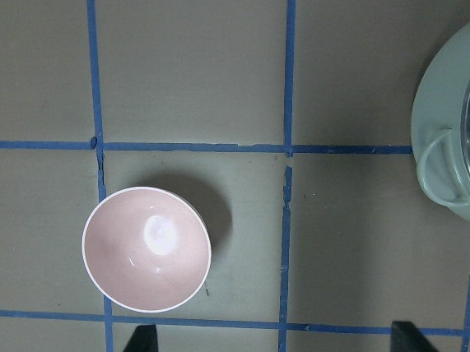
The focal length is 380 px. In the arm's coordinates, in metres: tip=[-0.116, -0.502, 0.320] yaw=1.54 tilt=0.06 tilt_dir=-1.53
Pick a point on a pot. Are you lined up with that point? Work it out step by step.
Pot: at (459, 168)
Going straight down, the gripper lands at: (268, 211)
Offset right in the picture: about 0.172 m
Offset up in the picture: about 0.056 m
Picture right, in the arm's axes = (cos(yaw), sin(yaw)) = (cos(1.54), sin(1.54)) = (0.031, 1.000)
Picture up, in the arm's axes = (-sin(yaw), cos(yaw)) = (-1.000, 0.031)
Move = offset right * picture right + offset up * picture up = 0.172 * (0.031, 1.000) + 0.056 * (-1.000, 0.031) = (-0.051, 0.174) m
Target = tip + move = (-0.116, -0.502) + (-0.051, 0.174) = (-0.167, -0.328) m
Distance to move = sqrt((-0.051)^2 + 0.174^2) = 0.181 m
Lined up (within 0.02 m)? 0.181 >= 0.02, so no
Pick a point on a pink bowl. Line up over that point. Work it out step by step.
Pink bowl: at (146, 252)
Going straight down, the gripper lands at: (268, 211)
Offset right in the picture: about -0.159 m
Offset up in the picture: about -0.051 m
Picture right, in the arm's axes = (cos(yaw), sin(yaw)) = (cos(1.54), sin(1.54)) = (0.031, 1.000)
Picture up, in the arm's axes = (-sin(yaw), cos(yaw)) = (-1.000, 0.031)
Move = offset right * picture right + offset up * picture up = -0.159 * (0.031, 1.000) + (-0.051) * (-1.000, 0.031) = (0.046, -0.161) m
Target = tip + move = (-0.116, -0.502) + (0.046, -0.161) = (-0.070, -0.663) m
Distance to move = sqrt(0.046^2 + (-0.161)^2) = 0.167 m
Lined up before moving (within 0.02 m)? 0.167 >= 0.02, so no
